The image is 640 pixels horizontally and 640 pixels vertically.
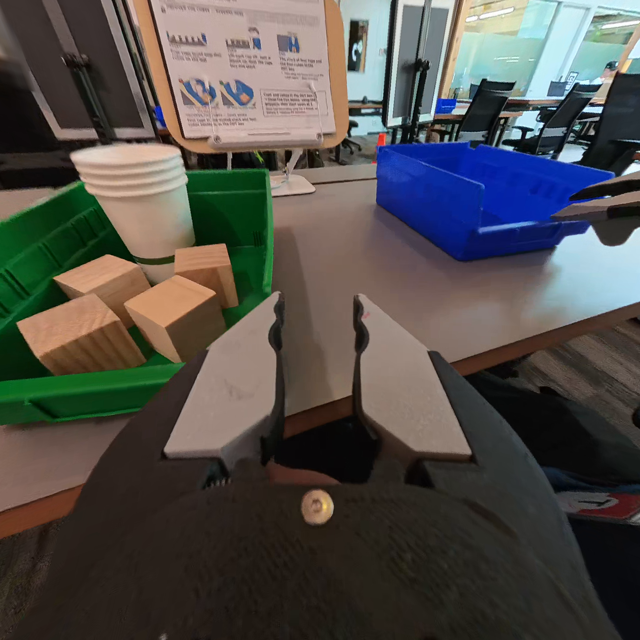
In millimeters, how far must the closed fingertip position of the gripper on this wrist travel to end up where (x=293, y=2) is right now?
612

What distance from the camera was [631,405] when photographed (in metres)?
1.045

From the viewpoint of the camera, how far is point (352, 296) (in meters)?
0.316

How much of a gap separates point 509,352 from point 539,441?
0.185 metres

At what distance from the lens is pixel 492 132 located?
2.763 metres

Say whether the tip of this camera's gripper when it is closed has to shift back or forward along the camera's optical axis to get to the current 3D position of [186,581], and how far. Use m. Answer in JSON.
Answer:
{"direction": "back", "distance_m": 0.111}

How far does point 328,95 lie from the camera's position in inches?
20.43

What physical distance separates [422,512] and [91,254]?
0.371m

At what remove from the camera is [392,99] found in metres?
0.898

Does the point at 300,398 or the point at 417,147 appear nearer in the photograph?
the point at 300,398

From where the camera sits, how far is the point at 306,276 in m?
0.349

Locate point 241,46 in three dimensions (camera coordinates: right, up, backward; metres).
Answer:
(-0.132, 0.460, -0.452)

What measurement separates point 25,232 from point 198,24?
17.57 inches

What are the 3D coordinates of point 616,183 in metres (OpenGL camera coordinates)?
(0.352, 0.162, -0.319)

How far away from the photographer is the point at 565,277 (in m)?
0.352

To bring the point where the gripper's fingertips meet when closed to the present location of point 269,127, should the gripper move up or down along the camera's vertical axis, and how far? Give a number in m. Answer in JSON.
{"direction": "up", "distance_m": 0.341}

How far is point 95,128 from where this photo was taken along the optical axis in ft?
2.300

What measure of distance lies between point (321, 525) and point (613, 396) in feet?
5.194

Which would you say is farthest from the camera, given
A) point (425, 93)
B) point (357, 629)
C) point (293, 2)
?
point (425, 93)

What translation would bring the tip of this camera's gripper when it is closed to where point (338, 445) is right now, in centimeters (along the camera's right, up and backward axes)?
(2.2, -16.0, -15.7)

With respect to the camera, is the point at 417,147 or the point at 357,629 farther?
the point at 417,147

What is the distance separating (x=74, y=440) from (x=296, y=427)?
15.3 centimetres

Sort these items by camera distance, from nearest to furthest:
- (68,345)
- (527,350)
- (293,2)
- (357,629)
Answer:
(357,629) < (68,345) < (527,350) < (293,2)

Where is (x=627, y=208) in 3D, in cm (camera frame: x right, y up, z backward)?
(31.9, 11.5, -27.9)

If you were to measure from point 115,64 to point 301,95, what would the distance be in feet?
1.761

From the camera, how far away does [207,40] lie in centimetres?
43.5

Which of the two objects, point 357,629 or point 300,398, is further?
point 300,398
